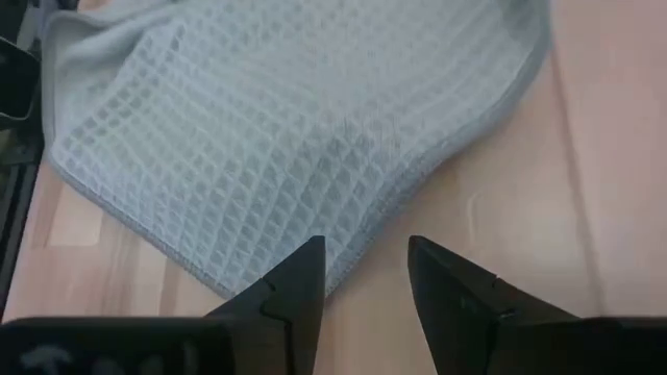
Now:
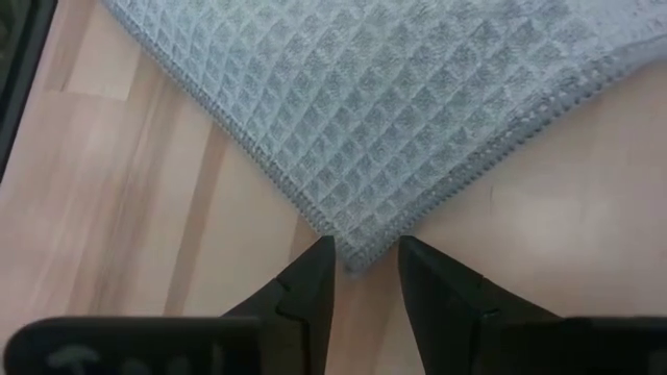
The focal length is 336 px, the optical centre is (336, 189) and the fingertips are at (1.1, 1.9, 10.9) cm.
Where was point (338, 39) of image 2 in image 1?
[229, 179]
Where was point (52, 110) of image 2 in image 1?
[38, 265]
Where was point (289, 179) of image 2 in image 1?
[221, 285]
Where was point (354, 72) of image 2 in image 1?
[245, 201]
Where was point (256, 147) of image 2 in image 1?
[190, 263]
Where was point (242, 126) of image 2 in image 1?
[175, 249]
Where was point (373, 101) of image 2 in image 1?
[265, 219]
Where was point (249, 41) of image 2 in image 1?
[168, 187]
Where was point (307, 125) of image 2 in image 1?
[223, 243]
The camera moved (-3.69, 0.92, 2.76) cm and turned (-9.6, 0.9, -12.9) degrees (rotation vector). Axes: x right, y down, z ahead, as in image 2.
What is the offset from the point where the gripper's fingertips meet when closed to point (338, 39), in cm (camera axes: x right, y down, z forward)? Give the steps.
In image 1: (229, 179)
Lens distortion: small
Without the rotation = (229, 179) rotated by (9.6, -0.9, 12.9) degrees = (232, 97)
Shift in x = 232 - 338 = -106 px
Pixels from centre = 232 - 336 = -104 px
Depth = (focal length * move right - pixels from centre * move ahead) / shift = (336 * (-3.69) - (-104) * 2.76) / (-106) = (-1239.84 - (-287.04)) / (-106) = -952.8 / (-106) = 9.0 cm
Right of the camera = (x - centre x) * depth / focal length = (338 - 336) * 9.0 / 336 = 0.1 cm
Down from the camera = (y - centre y) * depth / focal length = (39 - 189) * 9.0 / 336 = -4.0 cm
From the fingertips = (right, down, depth) - fingertips = (0.1, -4.0, 9.0) - (1.1, 1.9, 10.9) = (-1.0, -5.9, -1.9) cm
Would closing now pinch that exact spot? no
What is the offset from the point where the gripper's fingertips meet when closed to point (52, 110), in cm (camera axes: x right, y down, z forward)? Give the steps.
In image 1: (38, 265)
Lens distortion: small
Without the rotation = (38, 265) rotated by (9.6, -0.9, 12.9) degrees = (27, 140)
Shift in y = 140 - 110 = 30 px
Pixels from centre = 140 - 189 = -49 px
Depth = (focal length * move down - pixels from centre * move ahead) / shift = (336 * 0.92 - (-49) * 2.76) / 30 = (309.12 - (-135.24)) / 30 = 444.36 / 30 = 14.8 cm
Right of the camera ~ -12.7 cm
Down from the camera ~ -3.5 cm
From the fingertips = (right, down, depth) - fingertips = (-12.7, -3.5, 14.8) - (1.1, 1.9, 10.9) = (-13.8, -5.4, 3.9) cm
Would closing now pinch that exact spot? no
